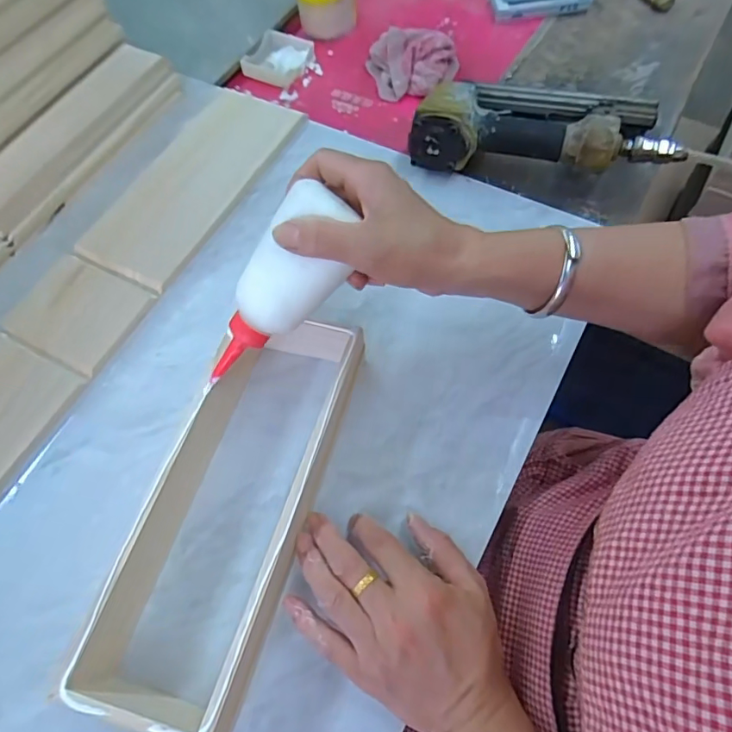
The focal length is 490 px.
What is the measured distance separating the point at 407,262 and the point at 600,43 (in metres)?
0.550

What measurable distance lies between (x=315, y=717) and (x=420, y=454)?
0.190 metres

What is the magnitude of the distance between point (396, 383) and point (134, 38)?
67.0 centimetres

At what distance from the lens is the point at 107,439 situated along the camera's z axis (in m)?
0.410

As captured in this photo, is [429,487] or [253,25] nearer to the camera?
[429,487]

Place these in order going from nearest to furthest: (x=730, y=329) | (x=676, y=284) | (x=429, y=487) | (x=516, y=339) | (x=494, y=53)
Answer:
(x=730, y=329), (x=676, y=284), (x=429, y=487), (x=516, y=339), (x=494, y=53)

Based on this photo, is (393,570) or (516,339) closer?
(393,570)

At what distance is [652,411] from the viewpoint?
2.800 feet

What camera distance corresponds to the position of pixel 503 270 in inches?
12.45

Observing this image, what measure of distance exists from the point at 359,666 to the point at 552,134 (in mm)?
489

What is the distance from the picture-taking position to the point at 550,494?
400mm

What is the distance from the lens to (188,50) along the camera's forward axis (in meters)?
0.684

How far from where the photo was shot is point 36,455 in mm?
404

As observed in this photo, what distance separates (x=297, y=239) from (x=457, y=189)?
27.0 centimetres

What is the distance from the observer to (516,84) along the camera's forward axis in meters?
0.584

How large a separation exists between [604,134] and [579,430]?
28.2 centimetres

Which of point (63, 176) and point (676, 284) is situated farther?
point (63, 176)

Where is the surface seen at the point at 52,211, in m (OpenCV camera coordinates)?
(-0.335, -0.165, 0.518)

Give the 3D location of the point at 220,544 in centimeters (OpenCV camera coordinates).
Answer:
(-11.0, 13.5, 37.2)

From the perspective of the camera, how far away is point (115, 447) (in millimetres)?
408

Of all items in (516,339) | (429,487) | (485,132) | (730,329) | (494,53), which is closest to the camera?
(730,329)

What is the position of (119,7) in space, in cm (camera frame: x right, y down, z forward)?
(-35.9, -52.1, 70.4)

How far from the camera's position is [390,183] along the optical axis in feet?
1.016
